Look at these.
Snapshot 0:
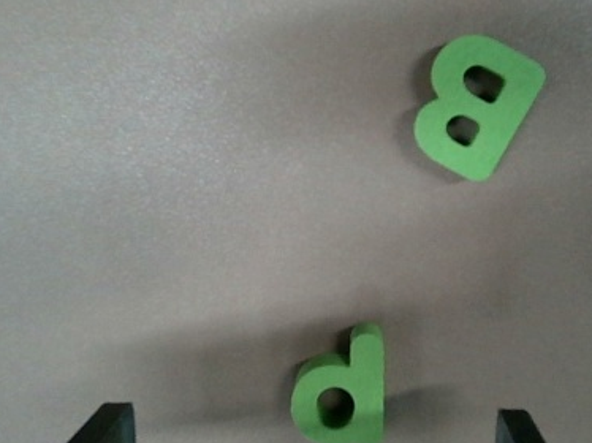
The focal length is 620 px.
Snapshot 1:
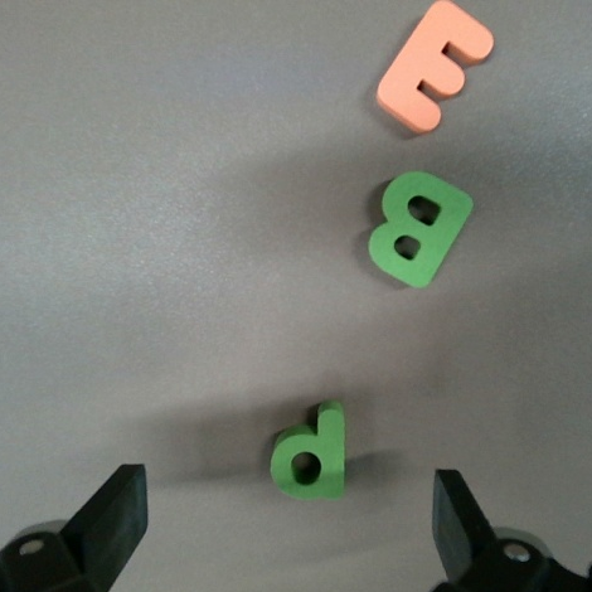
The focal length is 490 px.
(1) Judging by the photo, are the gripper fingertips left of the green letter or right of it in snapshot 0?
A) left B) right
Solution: A)
